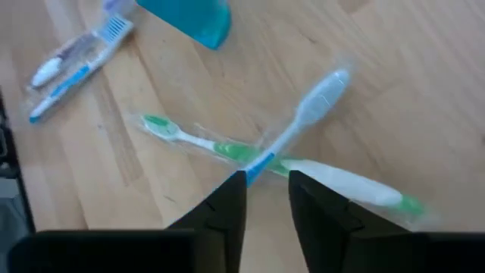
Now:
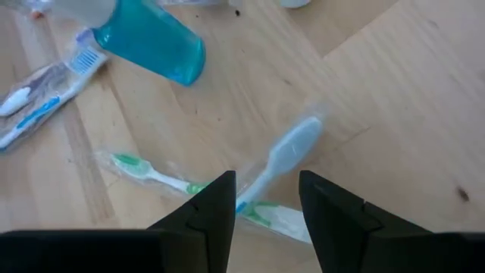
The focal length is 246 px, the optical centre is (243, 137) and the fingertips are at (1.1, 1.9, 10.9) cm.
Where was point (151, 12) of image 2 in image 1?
out of view
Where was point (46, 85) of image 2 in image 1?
[76, 54]
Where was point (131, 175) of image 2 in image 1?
[160, 136]
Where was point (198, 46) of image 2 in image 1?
[224, 9]
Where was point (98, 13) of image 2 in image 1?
out of view
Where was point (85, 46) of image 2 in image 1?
[112, 14]
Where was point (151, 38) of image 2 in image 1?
out of view
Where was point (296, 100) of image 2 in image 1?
[322, 58]
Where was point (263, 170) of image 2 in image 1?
[289, 125]
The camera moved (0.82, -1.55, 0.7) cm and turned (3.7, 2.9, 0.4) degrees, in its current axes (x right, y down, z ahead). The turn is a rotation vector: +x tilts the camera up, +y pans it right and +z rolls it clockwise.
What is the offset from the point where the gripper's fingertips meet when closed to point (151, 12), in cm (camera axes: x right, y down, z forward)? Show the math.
Same point in image 1: out of view, so can't triangulate
Estimated depth ≈ 12.3 cm
Right of the camera = (x − centre x) × depth / focal length = (151 − 243) × 12.3 / 246 = -4.6 cm
Down from the camera = (y − centre y) × depth / focal length = (12 − 137) × 12.3 / 246 = -6.2 cm
Offset = (right, down, depth) − fingertips = (-4.6, -6.2, 12.3) − (1.1, 1.9, 10.9) = (-5.7, -8.1, 1.4) cm
Would the fingertips close on that exact spot? no
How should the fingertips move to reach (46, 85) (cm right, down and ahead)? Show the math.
Same point in image 1: (76, 54)
Lens distortion: small
Corrected for the turn = (76, 54) rotated by (-3.7, -2.9, -0.4) degrees = (60, 70)
Shift in y = 70 − 85 = -15 px
Pixels from centre = 70 − 137 = -67 px
Depth = (focal length × move down − pixels from centre × move ahead) / shift = (246 × (-1.55) − (-67) × 0.7) / (-15) = (-381.3 − (-46.9)) / (-15) = -334.4 / (-15) = 22.3 cm
Right of the camera ≈ -18.1 cm
Down from the camera ≈ -4.8 cm
Offset = (right, down, depth) − fingertips = (-18.1, -4.8, 22.3) − (1.1, 1.9, 10.9) = (-19.2, -6.7, 11.4) cm
Would the fingertips close on that exact spot? no
